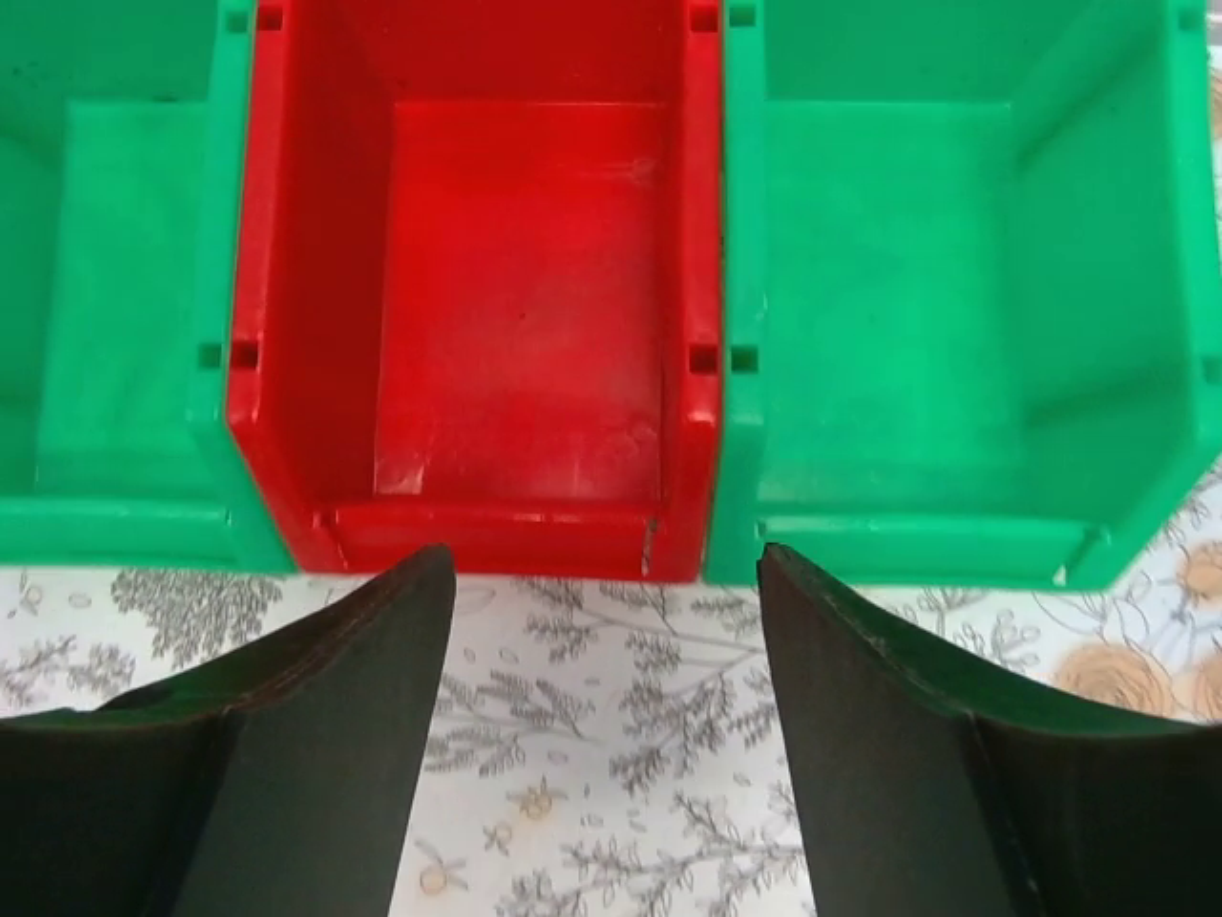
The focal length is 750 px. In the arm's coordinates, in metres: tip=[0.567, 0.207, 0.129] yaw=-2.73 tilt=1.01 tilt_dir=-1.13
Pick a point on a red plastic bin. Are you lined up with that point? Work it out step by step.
Red plastic bin: pixel (478, 367)
Where the gripper would land, going straight down: (618, 565)
Gap right in the image ~ -0.051 m
Gap up in the image ~ 0.068 m
Image right, in the arm's axes = (cos(yaw), sin(yaw)) = (cos(-2.73), sin(-2.73)) = (-0.916, -0.400)
Image up, in the arm's axes = (-sin(yaw), cos(yaw)) = (0.400, -0.916)
Move = gap right * image right + gap up * image up = -0.051 * (-0.916, -0.400) + 0.068 * (0.400, -0.916) = (0.074, -0.042) m
Target = tip + move = (0.567, 0.207) + (0.074, -0.042) = (0.641, 0.165) m
Distance to move = sqrt(0.074**2 + (-0.042)**2) = 0.085 m
Lined up (within 0.02 m)? 0.085 >= 0.02, so no
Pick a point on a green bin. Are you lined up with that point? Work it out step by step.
Green bin: pixel (974, 304)
Where the gripper would land, going straight down: (618, 565)
Gap right in the image ~ 0.122 m
Gap up in the image ~ 0.090 m
Image right, in the arm's axes = (cos(yaw), sin(yaw)) = (cos(-2.73), sin(-2.73)) = (-0.916, -0.400)
Image up, in the arm's axes = (-sin(yaw), cos(yaw)) = (0.400, -0.916)
Move = gap right * image right + gap up * image up = 0.122 * (-0.916, -0.400) + 0.090 * (0.400, -0.916) = (-0.076, -0.131) m
Target = tip + move = (0.567, 0.207) + (-0.076, -0.131) = (0.491, 0.076) m
Distance to move = sqrt((-0.076)**2 + (-0.131)**2) = 0.151 m
Lined up (within 0.02 m)? 0.151 >= 0.02, so no
